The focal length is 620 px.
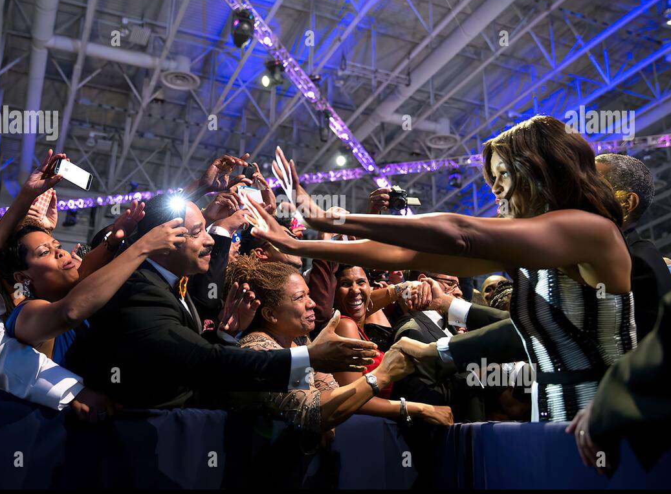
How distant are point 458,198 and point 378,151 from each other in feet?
10.9

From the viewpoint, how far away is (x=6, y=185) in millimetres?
12534

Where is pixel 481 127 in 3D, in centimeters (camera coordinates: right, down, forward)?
(251, -206, 1071)

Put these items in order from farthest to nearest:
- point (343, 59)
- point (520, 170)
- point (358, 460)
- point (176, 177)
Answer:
point (176, 177) > point (343, 59) > point (358, 460) > point (520, 170)

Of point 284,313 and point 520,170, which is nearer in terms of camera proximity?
point 520,170

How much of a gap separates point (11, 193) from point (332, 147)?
6.68 metres

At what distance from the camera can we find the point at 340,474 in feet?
7.03

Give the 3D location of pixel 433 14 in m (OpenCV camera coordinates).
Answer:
(1.45, -3.46, 9.19)

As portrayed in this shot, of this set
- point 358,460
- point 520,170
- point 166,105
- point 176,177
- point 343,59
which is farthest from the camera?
point 176,177

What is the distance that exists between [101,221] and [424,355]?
1230cm

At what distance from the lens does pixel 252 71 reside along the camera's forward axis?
10.3 meters

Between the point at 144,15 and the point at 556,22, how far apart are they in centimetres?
622

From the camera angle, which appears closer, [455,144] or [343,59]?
[343,59]

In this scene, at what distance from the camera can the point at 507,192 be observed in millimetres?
1672

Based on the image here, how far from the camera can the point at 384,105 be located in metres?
10.4

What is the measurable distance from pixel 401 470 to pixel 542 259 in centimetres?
120

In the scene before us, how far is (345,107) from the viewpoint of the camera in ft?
37.6

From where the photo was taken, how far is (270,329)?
2.45 meters

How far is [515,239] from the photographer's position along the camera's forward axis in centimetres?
135

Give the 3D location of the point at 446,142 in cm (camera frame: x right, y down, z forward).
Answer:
(206, -193, 1149)

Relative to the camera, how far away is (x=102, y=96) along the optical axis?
10754 mm

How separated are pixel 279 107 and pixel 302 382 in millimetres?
9930

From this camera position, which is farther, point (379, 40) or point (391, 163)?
point (391, 163)
